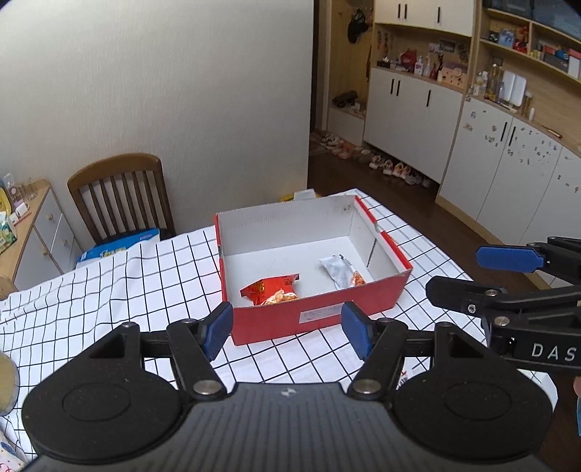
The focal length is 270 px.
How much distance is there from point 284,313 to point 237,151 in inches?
40.09

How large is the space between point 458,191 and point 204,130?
1.83 m

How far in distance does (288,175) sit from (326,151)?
1.49 m

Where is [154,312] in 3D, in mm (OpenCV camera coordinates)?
(-233, 123, 428)

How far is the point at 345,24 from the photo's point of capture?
2187mm

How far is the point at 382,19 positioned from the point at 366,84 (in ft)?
2.94

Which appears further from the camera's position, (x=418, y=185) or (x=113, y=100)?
(x=418, y=185)

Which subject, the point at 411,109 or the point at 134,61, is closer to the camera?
the point at 134,61

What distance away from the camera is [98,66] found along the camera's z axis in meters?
0.66

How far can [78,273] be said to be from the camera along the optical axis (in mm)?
477

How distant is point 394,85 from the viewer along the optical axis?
1.92 m

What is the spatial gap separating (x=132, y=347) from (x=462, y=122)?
2158 millimetres

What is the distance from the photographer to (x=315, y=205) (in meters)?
0.51

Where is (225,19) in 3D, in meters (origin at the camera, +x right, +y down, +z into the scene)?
(-0.241, -0.878, 0.781)

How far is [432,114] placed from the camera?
171.9 centimetres

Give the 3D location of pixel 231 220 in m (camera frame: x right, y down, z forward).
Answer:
(-0.098, -0.040, 0.479)

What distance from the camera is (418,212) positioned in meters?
1.95

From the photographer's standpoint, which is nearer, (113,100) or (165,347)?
(165,347)

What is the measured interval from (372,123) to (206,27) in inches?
77.22

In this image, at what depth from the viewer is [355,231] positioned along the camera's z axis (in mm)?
543

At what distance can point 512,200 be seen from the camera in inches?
53.61

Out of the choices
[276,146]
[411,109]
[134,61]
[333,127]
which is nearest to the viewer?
[134,61]

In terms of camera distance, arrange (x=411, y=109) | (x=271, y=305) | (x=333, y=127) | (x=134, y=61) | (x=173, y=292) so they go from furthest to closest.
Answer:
(x=333, y=127), (x=411, y=109), (x=134, y=61), (x=173, y=292), (x=271, y=305)
